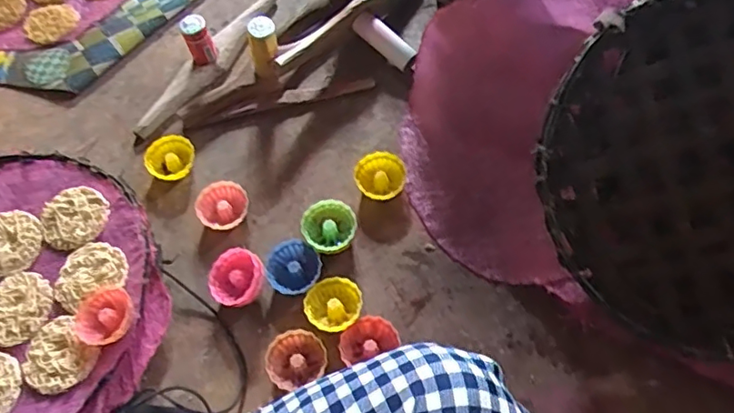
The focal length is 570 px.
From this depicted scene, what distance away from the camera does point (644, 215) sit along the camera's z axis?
1.855 ft

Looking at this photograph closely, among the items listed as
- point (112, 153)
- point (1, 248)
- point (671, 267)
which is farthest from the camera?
point (112, 153)

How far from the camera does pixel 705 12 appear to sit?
1.831 ft

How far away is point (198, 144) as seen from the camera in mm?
765

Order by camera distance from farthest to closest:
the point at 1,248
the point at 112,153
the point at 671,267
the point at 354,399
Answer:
the point at 112,153, the point at 1,248, the point at 671,267, the point at 354,399

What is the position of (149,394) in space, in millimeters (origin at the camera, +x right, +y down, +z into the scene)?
(-222, 192, 574)

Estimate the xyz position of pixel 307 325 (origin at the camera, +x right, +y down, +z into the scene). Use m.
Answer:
(-0.064, 0.128, 0.610)

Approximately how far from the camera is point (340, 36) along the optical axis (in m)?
0.783

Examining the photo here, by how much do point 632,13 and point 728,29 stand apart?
0.308 feet

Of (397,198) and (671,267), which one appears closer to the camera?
(671,267)

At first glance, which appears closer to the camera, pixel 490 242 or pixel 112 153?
pixel 490 242

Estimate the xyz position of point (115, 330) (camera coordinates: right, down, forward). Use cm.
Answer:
(-25.0, 12.4, 56.0)

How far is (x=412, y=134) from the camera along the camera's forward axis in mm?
739

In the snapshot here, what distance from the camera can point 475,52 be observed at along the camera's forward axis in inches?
26.17

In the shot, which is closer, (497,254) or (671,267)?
(671,267)

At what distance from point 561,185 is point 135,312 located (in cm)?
45.1

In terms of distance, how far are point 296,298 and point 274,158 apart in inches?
7.89

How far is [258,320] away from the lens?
630 millimetres

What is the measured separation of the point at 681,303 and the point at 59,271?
25.42 inches

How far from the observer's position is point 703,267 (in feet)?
1.807

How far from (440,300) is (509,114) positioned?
236 mm

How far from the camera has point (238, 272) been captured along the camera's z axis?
2.049 feet

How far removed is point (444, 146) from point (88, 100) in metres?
0.494
